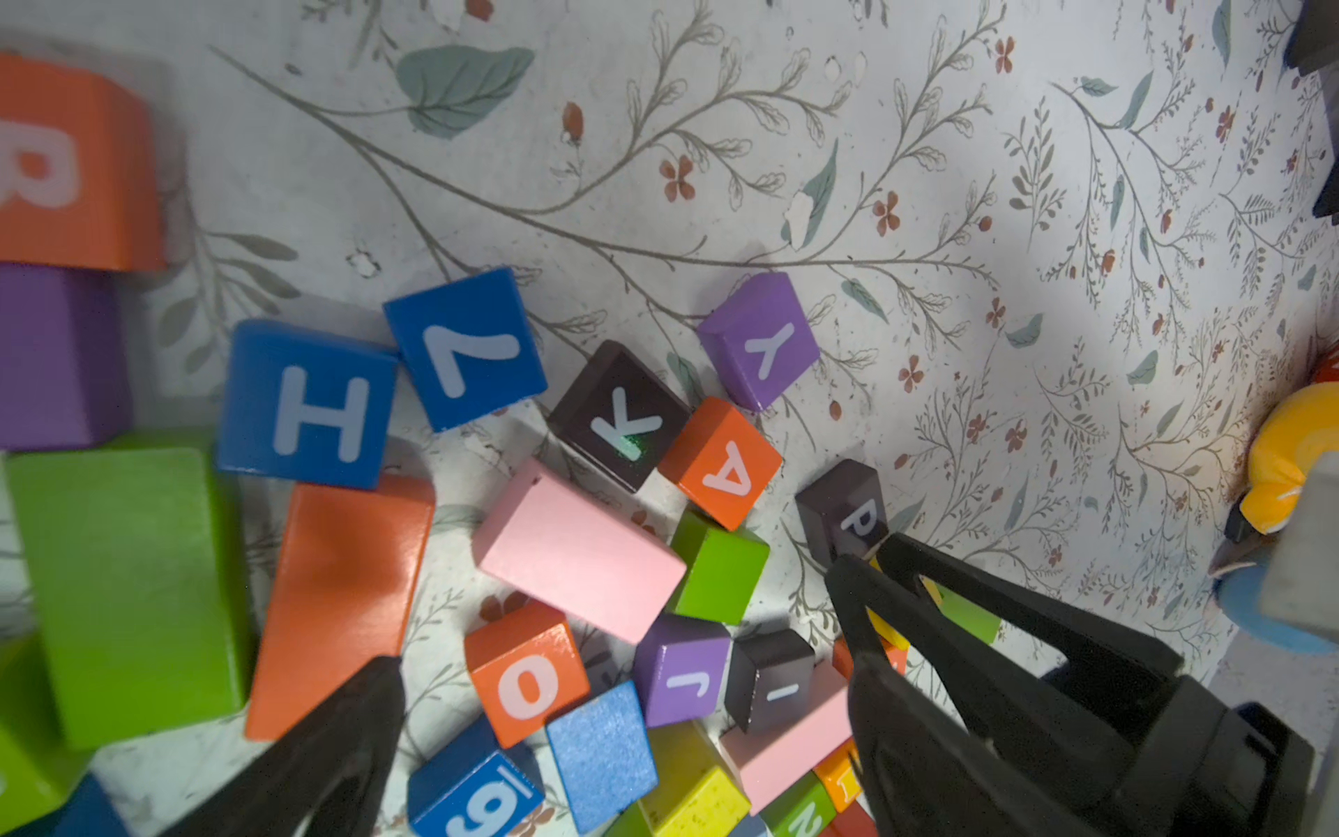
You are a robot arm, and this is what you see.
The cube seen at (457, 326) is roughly 3 cm across.
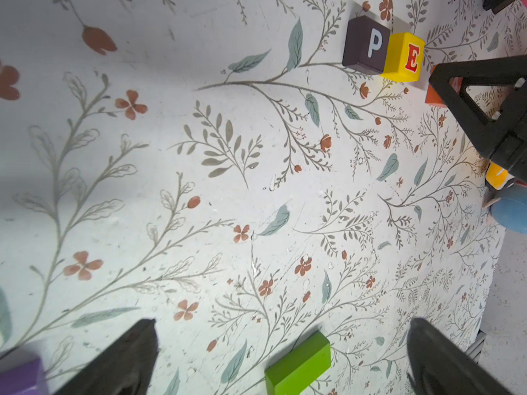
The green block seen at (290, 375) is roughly 3 cm across.
